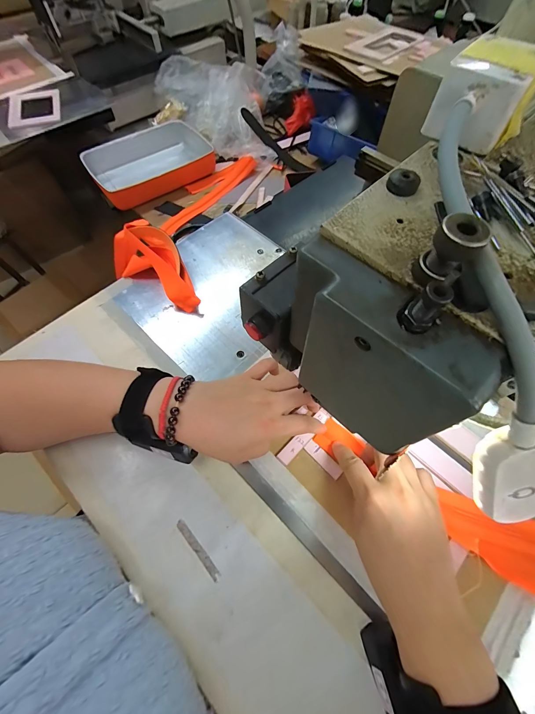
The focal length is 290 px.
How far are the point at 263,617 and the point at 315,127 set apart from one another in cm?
87.5

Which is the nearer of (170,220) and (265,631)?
(265,631)

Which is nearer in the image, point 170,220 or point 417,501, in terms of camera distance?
point 417,501

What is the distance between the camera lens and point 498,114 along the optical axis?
0.151m

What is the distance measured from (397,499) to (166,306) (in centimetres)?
35.6

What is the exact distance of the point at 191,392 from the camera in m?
0.256

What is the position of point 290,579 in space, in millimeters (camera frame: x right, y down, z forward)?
(22, 208, 269)

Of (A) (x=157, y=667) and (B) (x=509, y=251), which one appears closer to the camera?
(B) (x=509, y=251)

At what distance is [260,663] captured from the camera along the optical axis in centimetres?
24.7

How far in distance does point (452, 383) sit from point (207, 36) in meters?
1.354

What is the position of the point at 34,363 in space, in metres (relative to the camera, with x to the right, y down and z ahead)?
(-0.232, 0.007, 0.286)

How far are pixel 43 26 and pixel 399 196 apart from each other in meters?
1.179

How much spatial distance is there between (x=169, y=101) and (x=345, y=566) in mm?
1044

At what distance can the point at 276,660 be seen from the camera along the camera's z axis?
9.77 inches

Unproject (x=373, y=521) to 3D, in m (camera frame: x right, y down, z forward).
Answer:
(0.084, 0.131, 0.229)

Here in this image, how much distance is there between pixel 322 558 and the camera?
0.899 ft

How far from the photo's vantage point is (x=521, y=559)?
266 millimetres

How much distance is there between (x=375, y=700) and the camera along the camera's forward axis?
0.234 m

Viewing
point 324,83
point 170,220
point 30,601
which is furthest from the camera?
point 324,83

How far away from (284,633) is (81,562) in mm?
185

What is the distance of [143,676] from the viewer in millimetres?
196

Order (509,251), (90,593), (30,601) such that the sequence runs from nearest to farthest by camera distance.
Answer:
(509,251) → (30,601) → (90,593)

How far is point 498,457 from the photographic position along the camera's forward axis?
0.133 m
